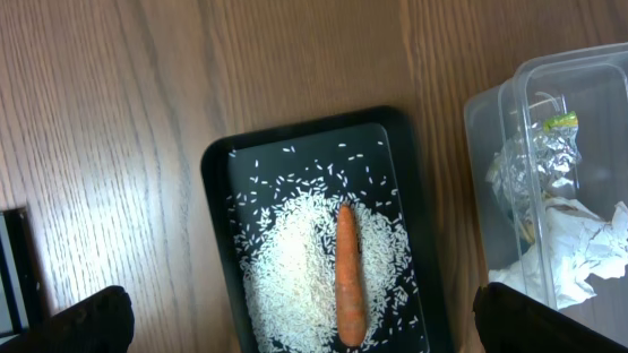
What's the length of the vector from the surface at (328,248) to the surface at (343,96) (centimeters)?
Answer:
14.9 cm
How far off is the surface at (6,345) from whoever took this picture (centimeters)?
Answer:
6.1 cm
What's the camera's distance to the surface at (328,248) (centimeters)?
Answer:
35.9 cm
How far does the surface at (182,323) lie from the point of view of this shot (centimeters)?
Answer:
34.8 cm
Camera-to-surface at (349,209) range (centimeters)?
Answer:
35.7 cm
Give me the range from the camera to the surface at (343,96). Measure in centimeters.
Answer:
36.3 cm
